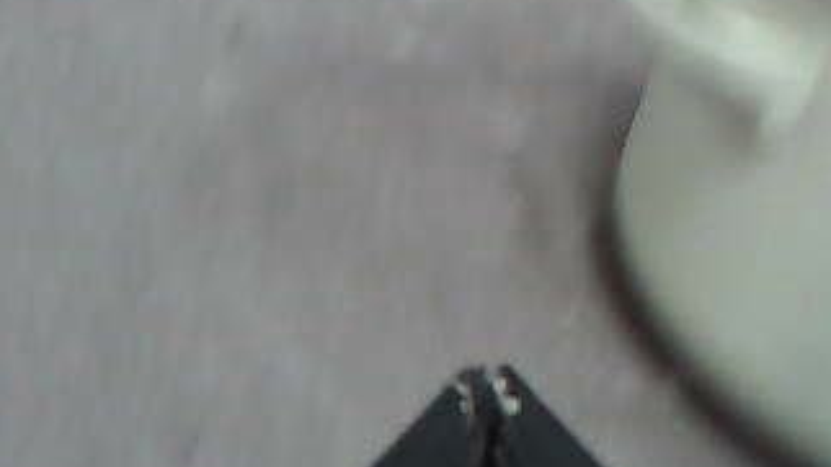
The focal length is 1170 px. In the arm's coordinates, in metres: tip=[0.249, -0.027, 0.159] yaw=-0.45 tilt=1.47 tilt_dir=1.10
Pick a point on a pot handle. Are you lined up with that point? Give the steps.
Pot handle: at (734, 50)
Where the gripper would land if it went straight down: below the picture
Error right in the picture ≈ 0.068 m
Error up in the picture ≈ 0.175 m
Picture right, in the arm's axes = (cos(yaw), sin(yaw)) = (cos(-0.45), sin(-0.45)) = (0.900, -0.435)
Picture up, in the arm's axes = (-sin(yaw), cos(yaw)) = (0.435, 0.900)
Move = error right × picture right + error up × picture up = 0.068 × (0.900, -0.435) + 0.175 × (0.435, 0.900) = (0.137, 0.128) m
New position = tip + move = (0.249, -0.027) + (0.137, 0.128) = (0.386, 0.101) m
Length of the move = √(0.137² + 0.128²) = 0.187 m
Lined up (within 0.02 m)? 0.187 ≥ 0.02, so no
